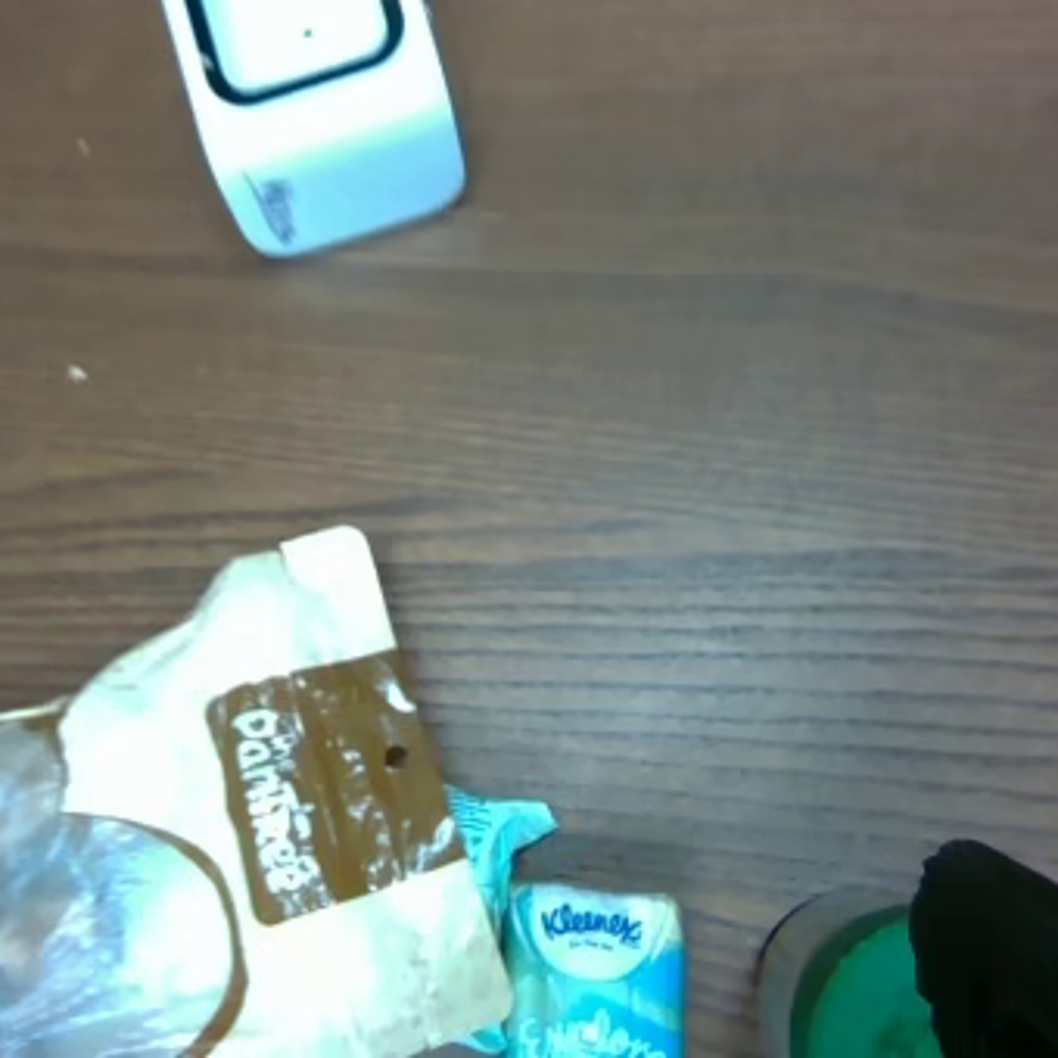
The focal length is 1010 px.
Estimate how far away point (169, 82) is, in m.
0.446
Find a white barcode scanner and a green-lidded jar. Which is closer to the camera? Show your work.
White barcode scanner: at (300, 35), depth ≈ 35.1 cm
Green-lidded jar: at (847, 1019), depth ≈ 22.8 cm
Compare the depths: 22.8 < 35.1
Closer to the camera: green-lidded jar
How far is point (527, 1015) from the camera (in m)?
0.289
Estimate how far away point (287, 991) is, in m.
0.288
